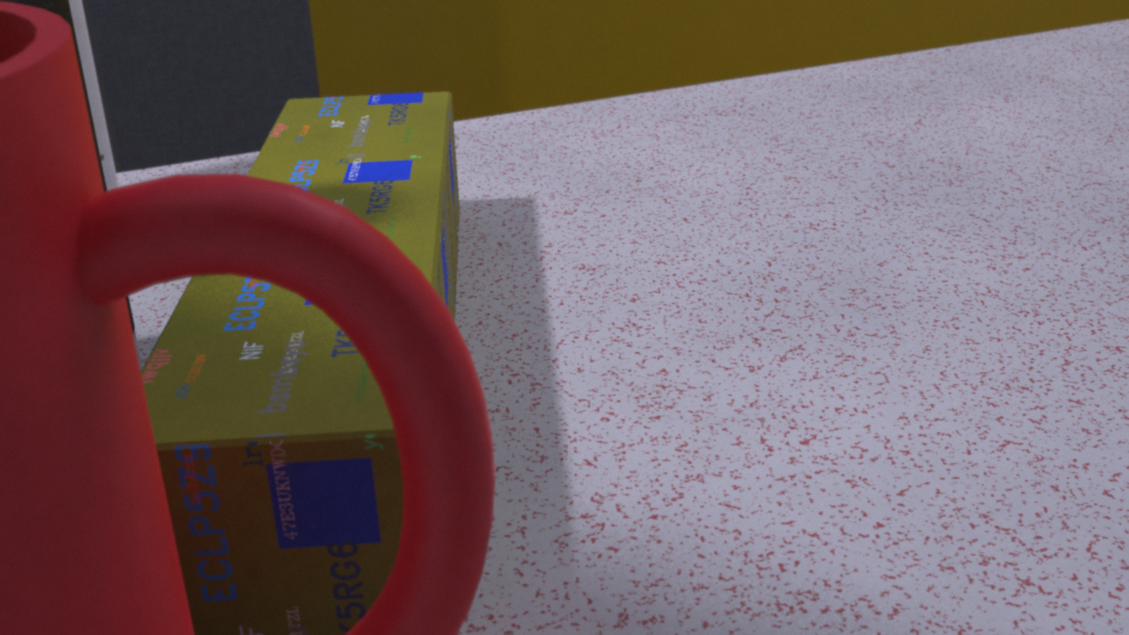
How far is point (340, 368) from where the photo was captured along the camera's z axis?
0.632ft

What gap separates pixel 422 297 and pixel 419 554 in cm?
2.9

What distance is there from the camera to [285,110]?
33.3 centimetres

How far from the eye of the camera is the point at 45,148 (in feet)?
0.350

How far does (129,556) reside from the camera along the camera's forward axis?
124 millimetres

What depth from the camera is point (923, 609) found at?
191 mm

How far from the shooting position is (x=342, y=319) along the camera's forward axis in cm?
11.8

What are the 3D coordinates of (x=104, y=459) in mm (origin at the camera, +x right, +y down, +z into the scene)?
(-45, 14, 118)

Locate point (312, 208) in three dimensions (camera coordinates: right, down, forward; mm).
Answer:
(-24, -10, 115)

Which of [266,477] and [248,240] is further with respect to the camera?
[266,477]

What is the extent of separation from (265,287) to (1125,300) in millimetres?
201

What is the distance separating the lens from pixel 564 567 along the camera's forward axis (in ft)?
0.668

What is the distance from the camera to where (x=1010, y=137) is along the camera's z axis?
0.411m

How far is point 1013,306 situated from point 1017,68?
0.238 metres

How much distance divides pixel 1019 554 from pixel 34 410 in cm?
15.8

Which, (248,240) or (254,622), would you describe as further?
(254,622)

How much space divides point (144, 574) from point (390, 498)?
0.055m

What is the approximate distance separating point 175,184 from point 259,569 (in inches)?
3.38

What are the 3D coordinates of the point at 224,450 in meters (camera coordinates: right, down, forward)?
(-0.049, 0.019, 0.174)

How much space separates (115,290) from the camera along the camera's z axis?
0.378 ft

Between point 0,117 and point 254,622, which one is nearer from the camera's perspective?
point 0,117
